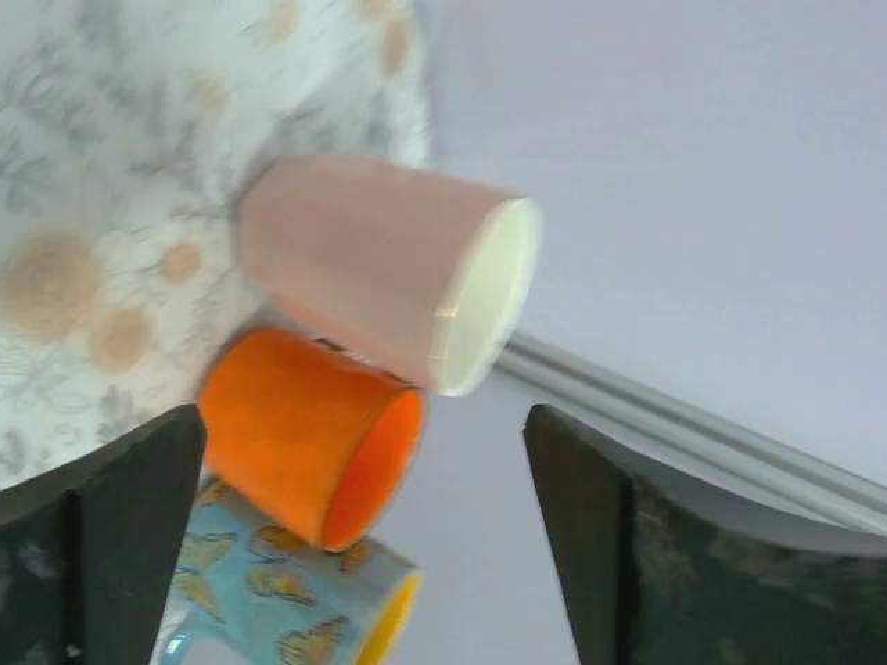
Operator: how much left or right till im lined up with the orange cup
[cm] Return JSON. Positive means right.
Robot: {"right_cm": -2}
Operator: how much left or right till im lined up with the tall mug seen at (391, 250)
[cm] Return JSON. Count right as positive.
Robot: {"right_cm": 1}
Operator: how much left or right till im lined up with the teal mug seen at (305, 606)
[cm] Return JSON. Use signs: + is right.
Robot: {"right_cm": -3}
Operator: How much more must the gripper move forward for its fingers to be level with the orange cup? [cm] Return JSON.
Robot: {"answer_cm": 6}
